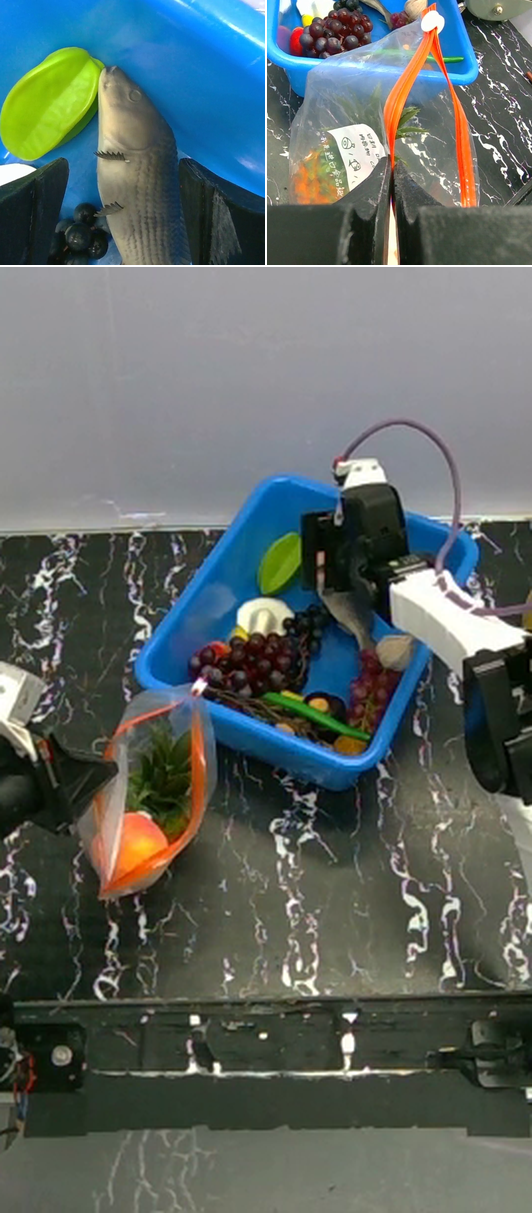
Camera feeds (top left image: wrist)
How far sideways must you move the gripper to be aligned with the green star fruit at (x=47, y=102) (inches)?
2.0 inches left
I want to know the distance between the gripper fingertips and the grey toy fish at (x=139, y=160). Give it in inches.
~0.4 inches
tcp to the green star fruit at (x=47, y=102) along the approach axis, how far
Give it in inches.
~1.5 inches
How far do I need to slide sideways to line up with the blue bin at (x=260, y=99) (inches)?
2.2 inches right
